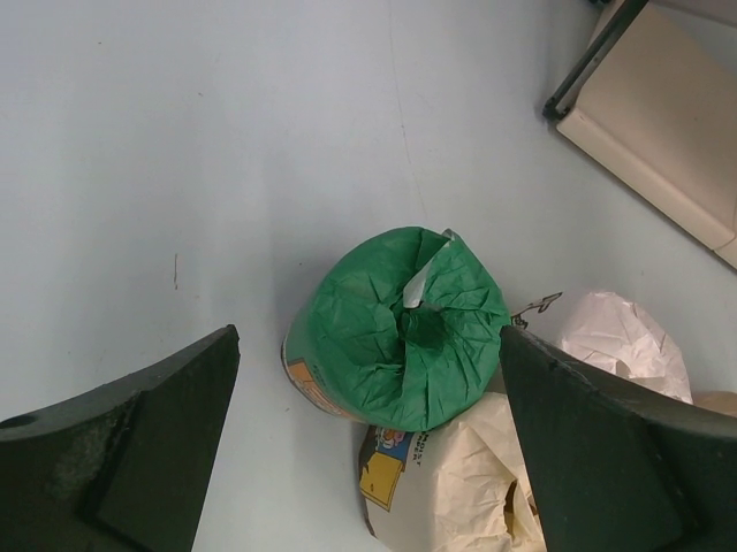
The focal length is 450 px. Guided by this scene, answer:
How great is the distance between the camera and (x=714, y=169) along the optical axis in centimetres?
50.0

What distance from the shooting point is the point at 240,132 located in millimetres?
345

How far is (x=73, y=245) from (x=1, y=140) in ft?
0.271

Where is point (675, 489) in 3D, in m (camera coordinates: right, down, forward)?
(0.043, 0.030, 0.064)

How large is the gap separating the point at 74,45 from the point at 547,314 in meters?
0.382

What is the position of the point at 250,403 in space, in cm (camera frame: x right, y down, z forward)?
(-8.2, 8.3, 30.2)

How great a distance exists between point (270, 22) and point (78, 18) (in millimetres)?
141

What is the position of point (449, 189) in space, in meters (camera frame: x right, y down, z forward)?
(0.069, -0.081, 0.400)

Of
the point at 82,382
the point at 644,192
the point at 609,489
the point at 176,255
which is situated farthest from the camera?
the point at 644,192

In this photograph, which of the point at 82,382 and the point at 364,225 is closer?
the point at 82,382

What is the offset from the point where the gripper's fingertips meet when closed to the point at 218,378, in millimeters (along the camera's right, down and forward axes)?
(-43, 11, -19)

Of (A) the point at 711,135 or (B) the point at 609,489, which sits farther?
(A) the point at 711,135

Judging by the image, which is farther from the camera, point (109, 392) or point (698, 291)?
point (698, 291)

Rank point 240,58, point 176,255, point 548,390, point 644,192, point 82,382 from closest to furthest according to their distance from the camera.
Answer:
point 548,390
point 82,382
point 176,255
point 240,58
point 644,192

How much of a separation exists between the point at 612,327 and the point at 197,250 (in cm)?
27.7

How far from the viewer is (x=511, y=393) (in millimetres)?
137

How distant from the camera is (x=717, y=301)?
1.600 ft

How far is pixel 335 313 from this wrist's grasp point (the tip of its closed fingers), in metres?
0.076

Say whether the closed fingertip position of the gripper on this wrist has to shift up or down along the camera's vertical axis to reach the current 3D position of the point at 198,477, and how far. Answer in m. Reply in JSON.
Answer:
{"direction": "down", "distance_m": 0.034}

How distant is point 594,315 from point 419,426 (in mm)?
138

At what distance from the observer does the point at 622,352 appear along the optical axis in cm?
27.2

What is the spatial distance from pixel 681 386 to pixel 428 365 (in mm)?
183

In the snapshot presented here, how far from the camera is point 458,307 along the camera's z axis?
236 millimetres

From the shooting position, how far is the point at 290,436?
30.6 centimetres

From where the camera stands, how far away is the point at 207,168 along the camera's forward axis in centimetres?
32.9

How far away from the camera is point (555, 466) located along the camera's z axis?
4.15 inches

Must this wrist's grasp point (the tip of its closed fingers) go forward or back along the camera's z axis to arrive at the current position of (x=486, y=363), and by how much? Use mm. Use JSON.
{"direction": "forward", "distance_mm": 91}
